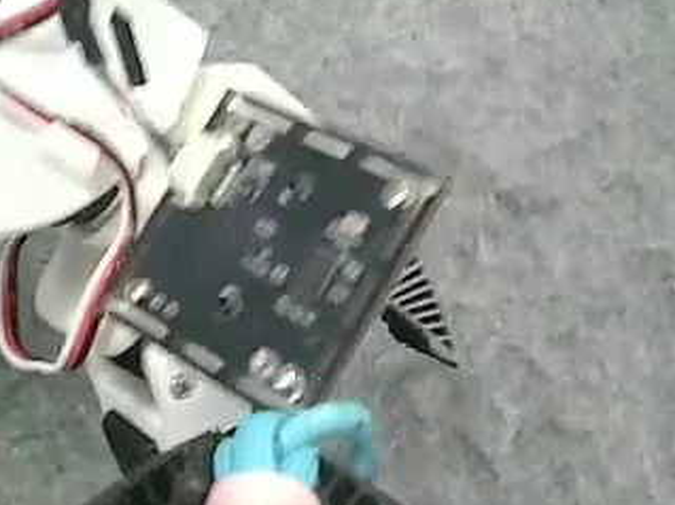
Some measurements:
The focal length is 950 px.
<question>Say which is nearer to the lens: pixel (81,395) or pixel (181,56).</question>
<answer>Pixel (181,56).</answer>
<question>Which is farther from the spot the photo was taken from, pixel (463,28) or pixel (22,433)?</question>
<answer>Pixel (463,28).</answer>
<question>How far from the camera would you say pixel (531,122) is?</question>
<answer>0.406 m.</answer>
<question>How far back from the lens is pixel (561,162)?</question>
<answer>0.404 m.</answer>
<question>So how far away from us is pixel (557,202) in this picture?</question>
<answer>0.397 m.</answer>
<question>What distance is there between pixel (531,122) and pixel (181,56)?</question>
<answer>0.249 m.</answer>
